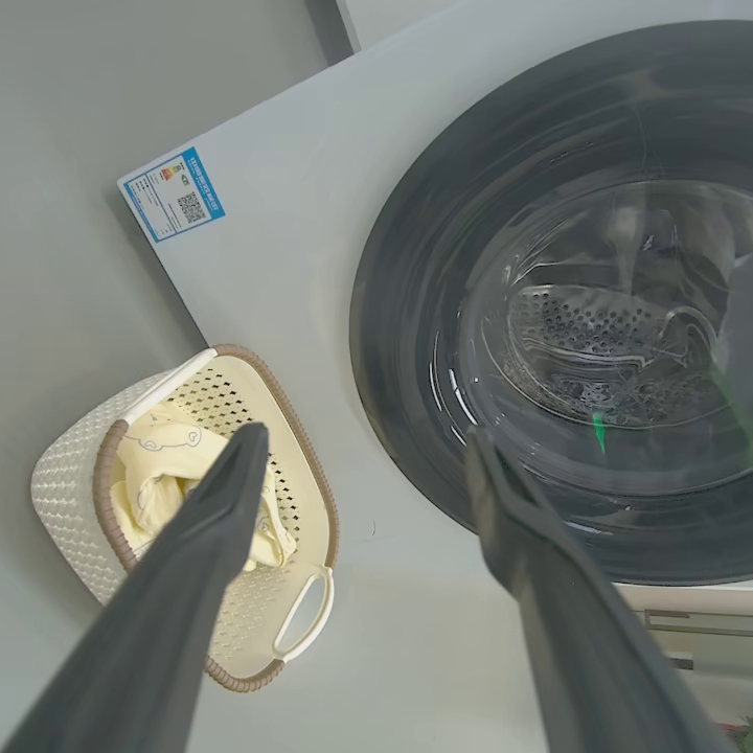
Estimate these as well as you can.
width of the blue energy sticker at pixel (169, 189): 0.065 metres
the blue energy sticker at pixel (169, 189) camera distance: 0.491 metres
